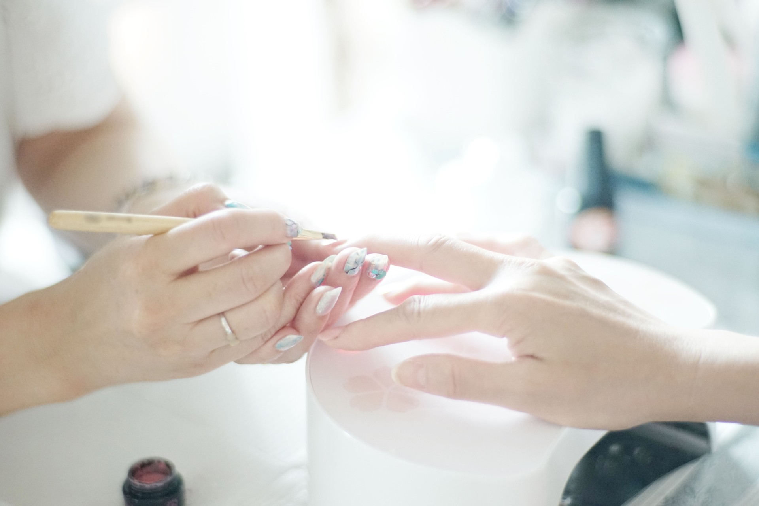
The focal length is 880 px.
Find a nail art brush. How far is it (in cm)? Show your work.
Position in the image: (134, 224)
Endpoints: (48, 218), (335, 236)
Span in the image = sqrt((335 - 48)^2 + (236 - 218)^2) = 288 px
Real span: about 14.0 cm
Distance from the camera = focal length * real span / span in the image = 880 * 14.0 / 288 = 42.8 cm
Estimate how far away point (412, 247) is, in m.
0.521
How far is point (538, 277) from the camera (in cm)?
49.0
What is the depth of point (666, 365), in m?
0.481
